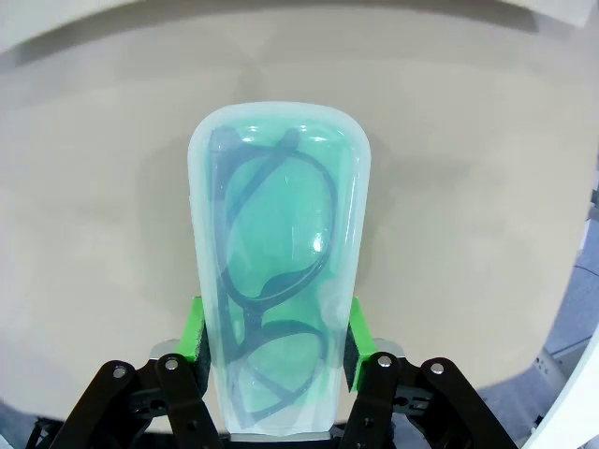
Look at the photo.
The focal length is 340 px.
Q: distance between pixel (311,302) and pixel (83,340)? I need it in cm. 19.0 cm
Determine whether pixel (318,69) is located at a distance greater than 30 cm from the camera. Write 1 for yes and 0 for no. 0
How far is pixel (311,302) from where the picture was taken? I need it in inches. 4.8 in
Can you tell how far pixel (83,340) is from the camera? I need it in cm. 20.4 cm
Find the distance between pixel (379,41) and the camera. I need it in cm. 14.5 cm
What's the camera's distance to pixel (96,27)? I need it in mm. 125 mm
